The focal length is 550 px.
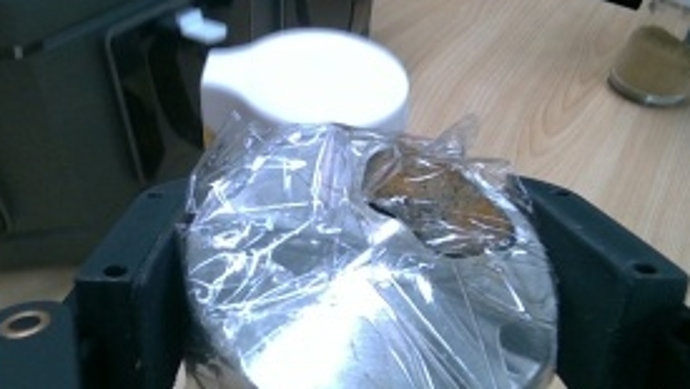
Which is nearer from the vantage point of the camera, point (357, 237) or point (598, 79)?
point (357, 237)

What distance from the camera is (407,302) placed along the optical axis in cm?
7.5

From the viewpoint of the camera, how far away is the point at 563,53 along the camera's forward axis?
543mm

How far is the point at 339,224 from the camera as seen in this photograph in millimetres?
83

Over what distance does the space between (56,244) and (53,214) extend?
0.024 meters

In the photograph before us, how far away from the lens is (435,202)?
3.45 inches

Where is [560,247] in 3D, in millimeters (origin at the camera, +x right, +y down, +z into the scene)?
(33, 8, 88)

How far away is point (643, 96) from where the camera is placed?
0.487 meters

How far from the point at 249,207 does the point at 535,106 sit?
42.9cm

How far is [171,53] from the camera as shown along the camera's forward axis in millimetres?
250

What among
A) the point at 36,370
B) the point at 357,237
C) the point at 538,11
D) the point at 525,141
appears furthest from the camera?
the point at 538,11

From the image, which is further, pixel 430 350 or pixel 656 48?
pixel 656 48

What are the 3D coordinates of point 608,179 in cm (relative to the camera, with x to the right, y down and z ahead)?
(19.1, -1.1, 41.7)

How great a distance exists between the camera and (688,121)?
0.485 meters

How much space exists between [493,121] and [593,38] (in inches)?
8.23

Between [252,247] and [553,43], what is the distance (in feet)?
1.790

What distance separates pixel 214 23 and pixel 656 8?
373 millimetres

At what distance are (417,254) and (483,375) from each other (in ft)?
0.060

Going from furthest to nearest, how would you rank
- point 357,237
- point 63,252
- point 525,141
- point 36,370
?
point 525,141 > point 63,252 > point 357,237 > point 36,370

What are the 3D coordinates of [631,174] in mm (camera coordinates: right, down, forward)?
(211, -15, 425)

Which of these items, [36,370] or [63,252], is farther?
[63,252]

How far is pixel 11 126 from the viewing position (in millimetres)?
220

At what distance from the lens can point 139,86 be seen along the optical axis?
0.244 m
